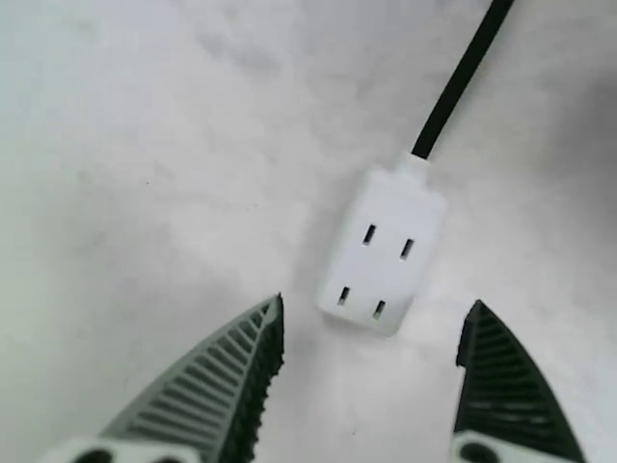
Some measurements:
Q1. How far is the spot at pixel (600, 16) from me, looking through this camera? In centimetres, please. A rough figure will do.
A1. 13 cm.

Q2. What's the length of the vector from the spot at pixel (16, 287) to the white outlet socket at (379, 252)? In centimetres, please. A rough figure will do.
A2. 16 cm.

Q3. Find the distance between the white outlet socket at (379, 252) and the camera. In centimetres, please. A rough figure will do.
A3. 15 cm.

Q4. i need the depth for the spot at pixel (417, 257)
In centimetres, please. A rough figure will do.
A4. 15 cm.

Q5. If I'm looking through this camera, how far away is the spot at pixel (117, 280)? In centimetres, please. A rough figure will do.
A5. 18 cm.

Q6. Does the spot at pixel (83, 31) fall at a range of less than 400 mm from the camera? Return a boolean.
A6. True

